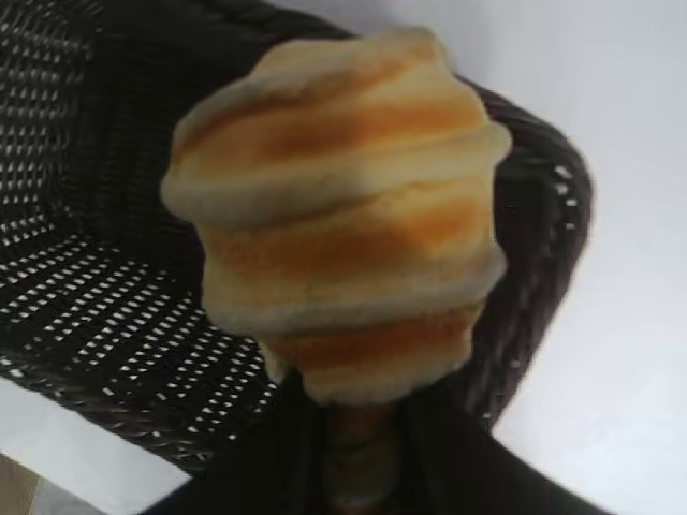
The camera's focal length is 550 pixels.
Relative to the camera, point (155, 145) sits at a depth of 28 cm.
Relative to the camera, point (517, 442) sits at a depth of 28 cm.
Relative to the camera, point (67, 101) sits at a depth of 29 cm.
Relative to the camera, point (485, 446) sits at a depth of 8 cm.
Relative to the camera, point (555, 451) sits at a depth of 28 cm.
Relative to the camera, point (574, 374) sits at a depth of 27 cm.
